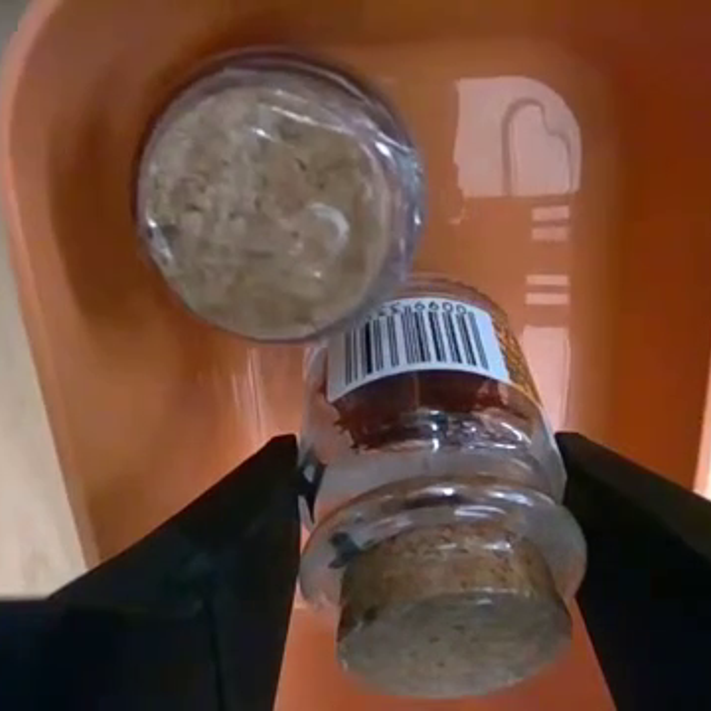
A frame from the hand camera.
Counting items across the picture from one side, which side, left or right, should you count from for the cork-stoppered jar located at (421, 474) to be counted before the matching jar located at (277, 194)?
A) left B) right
B) right
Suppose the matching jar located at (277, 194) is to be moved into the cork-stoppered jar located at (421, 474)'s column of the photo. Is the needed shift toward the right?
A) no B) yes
B) yes
